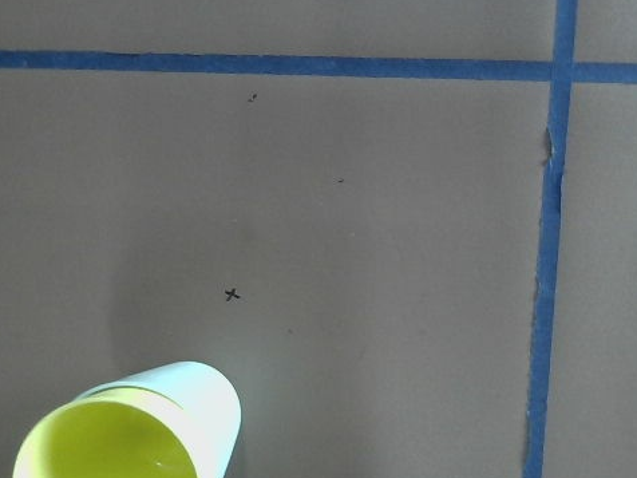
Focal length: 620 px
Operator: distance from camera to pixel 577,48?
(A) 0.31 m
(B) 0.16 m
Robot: A
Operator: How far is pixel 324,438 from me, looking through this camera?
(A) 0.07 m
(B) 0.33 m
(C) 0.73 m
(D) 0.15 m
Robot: B
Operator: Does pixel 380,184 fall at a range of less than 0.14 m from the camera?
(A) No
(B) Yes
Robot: A
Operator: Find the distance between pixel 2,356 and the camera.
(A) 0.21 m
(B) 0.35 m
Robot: B
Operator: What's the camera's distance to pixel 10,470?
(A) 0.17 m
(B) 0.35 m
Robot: B
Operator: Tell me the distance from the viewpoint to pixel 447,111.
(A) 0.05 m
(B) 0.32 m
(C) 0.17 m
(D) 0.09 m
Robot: B
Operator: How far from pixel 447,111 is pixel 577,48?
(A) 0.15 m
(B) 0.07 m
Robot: B
